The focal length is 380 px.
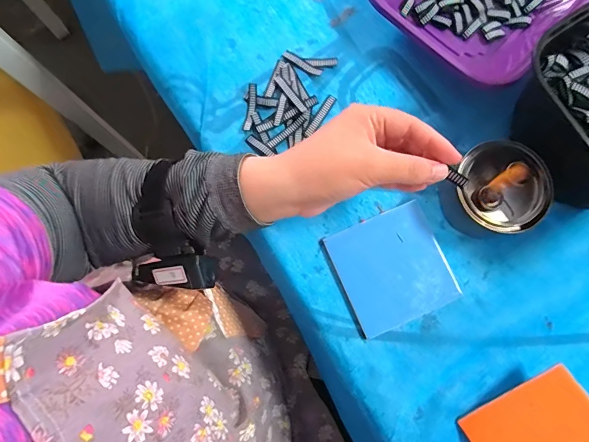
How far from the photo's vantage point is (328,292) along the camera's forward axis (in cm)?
35.6

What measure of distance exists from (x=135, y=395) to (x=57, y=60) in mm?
1542

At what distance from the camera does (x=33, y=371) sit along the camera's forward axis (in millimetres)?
190

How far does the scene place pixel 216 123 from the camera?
1.265 ft

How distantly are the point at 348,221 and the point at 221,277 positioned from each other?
0.248 m

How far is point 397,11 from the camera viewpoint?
0.404 meters

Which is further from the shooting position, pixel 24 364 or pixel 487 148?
pixel 487 148

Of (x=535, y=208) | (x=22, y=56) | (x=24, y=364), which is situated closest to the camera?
(x=24, y=364)

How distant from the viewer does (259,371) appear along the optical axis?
17.22 inches

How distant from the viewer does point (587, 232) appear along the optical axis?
0.368 m

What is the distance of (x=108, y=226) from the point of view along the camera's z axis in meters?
0.313

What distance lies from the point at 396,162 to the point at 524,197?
14.5cm

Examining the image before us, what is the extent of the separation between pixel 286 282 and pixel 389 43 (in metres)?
0.274

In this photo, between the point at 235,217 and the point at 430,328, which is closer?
the point at 235,217

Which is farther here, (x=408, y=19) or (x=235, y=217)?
(x=408, y=19)

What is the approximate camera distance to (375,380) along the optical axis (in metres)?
0.340

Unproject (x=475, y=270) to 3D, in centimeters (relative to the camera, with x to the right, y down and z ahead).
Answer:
(17.4, 4.8, 36.5)

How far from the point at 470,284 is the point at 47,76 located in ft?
2.508

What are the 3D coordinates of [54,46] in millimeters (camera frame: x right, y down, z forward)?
(-850, -620, 1327)

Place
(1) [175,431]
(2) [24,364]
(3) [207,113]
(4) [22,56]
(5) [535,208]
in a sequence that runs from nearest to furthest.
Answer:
1. (2) [24,364]
2. (1) [175,431]
3. (5) [535,208]
4. (3) [207,113]
5. (4) [22,56]

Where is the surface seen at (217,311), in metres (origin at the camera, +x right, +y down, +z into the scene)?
(-0.084, 0.100, 0.412)

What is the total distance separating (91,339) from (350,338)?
214mm

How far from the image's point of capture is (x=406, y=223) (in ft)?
1.192
